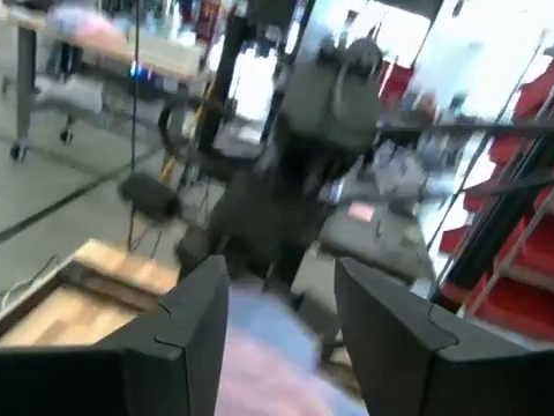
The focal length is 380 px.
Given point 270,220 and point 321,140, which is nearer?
point 321,140

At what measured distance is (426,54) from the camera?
165.16 inches

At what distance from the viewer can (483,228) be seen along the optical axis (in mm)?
607

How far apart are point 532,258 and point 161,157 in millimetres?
2908

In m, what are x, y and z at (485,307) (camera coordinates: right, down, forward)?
(1.038, 0.500, 1.920)

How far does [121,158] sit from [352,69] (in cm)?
345.2

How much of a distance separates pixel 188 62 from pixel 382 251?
72.42 inches

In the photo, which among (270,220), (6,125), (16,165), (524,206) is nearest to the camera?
(270,220)

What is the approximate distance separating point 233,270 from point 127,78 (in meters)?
3.226

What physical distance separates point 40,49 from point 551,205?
3.489 metres

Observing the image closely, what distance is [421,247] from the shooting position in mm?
1191

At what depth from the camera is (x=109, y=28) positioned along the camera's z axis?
233.6cm

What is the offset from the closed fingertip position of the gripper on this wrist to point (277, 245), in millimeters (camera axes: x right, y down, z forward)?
(-3, 7, 160)

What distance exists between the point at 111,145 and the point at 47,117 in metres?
0.725

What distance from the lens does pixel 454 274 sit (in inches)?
25.53

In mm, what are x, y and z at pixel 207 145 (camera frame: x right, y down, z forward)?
(-204, -183, 1078)

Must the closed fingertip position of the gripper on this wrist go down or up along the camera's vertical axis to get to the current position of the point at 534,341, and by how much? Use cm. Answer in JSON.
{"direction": "down", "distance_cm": 65.0}

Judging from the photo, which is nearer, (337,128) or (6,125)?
(337,128)

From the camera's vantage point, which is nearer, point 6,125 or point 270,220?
point 270,220

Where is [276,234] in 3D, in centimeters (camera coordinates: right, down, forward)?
(-0.1, 1.9, 27.1)

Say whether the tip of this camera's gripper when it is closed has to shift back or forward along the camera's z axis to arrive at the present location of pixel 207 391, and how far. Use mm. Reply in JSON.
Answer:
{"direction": "back", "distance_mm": 33}

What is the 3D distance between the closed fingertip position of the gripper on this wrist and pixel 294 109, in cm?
14.7

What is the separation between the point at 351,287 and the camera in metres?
0.092

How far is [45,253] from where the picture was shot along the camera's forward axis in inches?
78.12

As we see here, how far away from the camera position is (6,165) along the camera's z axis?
263.4 centimetres

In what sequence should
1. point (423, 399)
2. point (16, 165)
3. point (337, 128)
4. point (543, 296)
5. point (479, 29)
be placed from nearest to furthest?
point (423, 399) → point (337, 128) → point (543, 296) → point (16, 165) → point (479, 29)

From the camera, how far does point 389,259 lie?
42.12 inches
